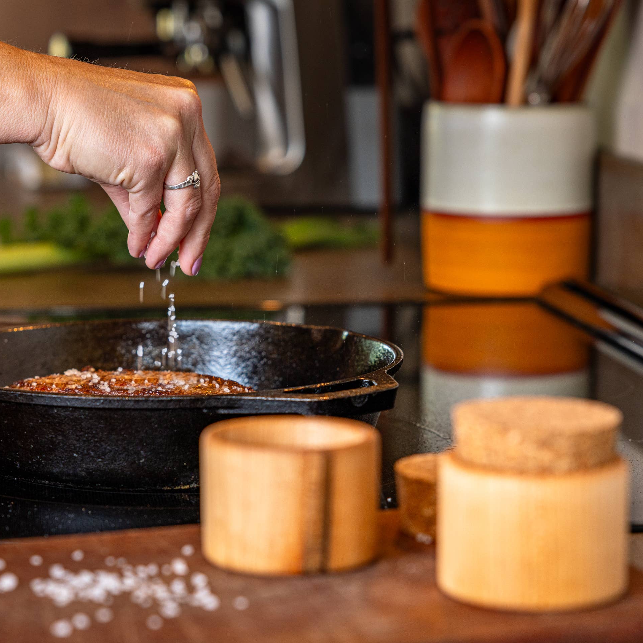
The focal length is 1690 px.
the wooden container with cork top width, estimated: 79 millimeters.
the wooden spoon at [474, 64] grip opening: 72 millimeters.
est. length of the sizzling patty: 138 millimeters.
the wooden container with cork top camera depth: 696 millimeters.
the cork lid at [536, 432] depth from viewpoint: 698 millimeters.
